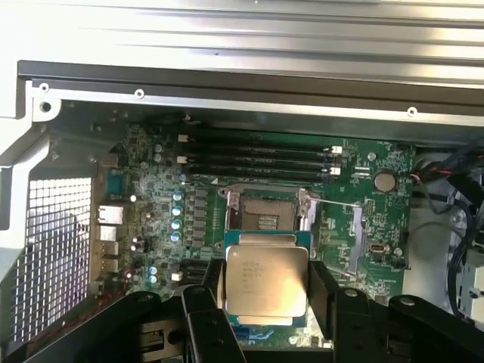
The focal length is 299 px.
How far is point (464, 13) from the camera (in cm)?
14.8
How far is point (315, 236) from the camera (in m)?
0.300
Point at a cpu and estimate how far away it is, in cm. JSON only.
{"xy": [266, 282], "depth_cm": 14.1}
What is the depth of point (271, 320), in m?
0.141
